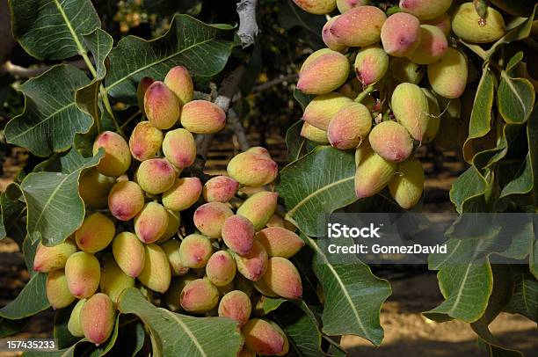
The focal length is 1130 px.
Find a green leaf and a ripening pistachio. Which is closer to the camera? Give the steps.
Green leaf: pixel (168, 55), depth ≈ 53.7 cm
Ripening pistachio: pixel (359, 26), depth ≈ 46.5 cm
Compare the depths: 46.5 < 53.7
Closer to the camera: ripening pistachio
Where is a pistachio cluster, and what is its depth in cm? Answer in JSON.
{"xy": [160, 236], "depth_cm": 48.3}
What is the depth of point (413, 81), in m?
0.475
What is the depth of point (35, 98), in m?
0.523
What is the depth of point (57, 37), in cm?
54.6
